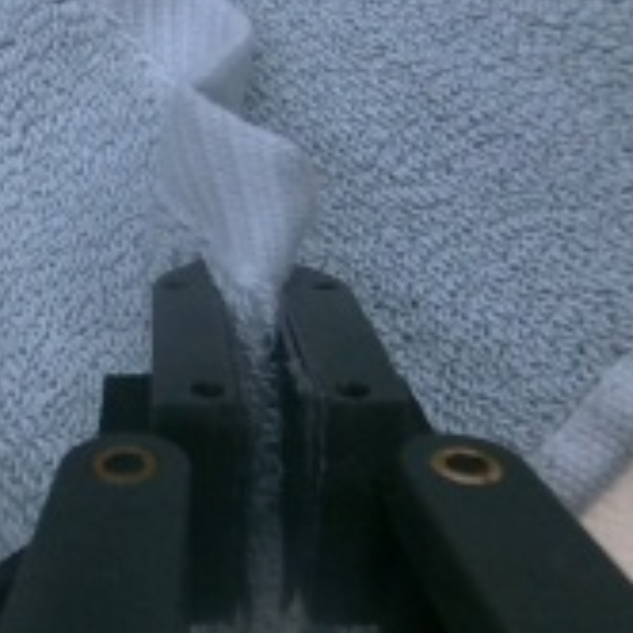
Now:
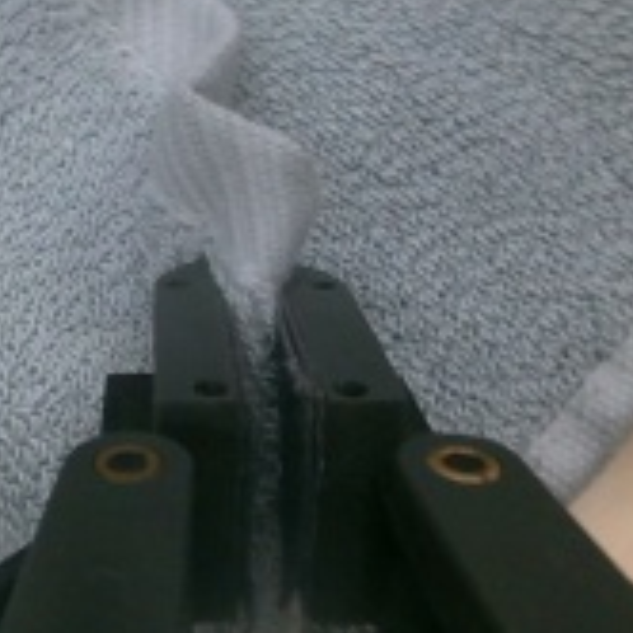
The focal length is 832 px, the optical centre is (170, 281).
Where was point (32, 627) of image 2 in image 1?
on the gripper
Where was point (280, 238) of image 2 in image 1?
moved
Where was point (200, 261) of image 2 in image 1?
moved
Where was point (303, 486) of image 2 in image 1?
on the gripper
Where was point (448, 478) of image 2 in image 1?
on the gripper
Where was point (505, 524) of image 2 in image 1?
on the gripper
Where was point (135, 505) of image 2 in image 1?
on the gripper
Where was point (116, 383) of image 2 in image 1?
on the gripper
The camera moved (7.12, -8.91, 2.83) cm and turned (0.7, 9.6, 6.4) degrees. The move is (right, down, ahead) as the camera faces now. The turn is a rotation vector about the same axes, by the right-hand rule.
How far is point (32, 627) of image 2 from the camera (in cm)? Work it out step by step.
Same point in image 1: it moves with the camera, so can't triangulate
Depth ≈ 5.2 cm
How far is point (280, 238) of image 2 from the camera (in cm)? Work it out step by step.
Same point in image 1: it moved, so can't triangulate
Depth ≈ 10.9 cm
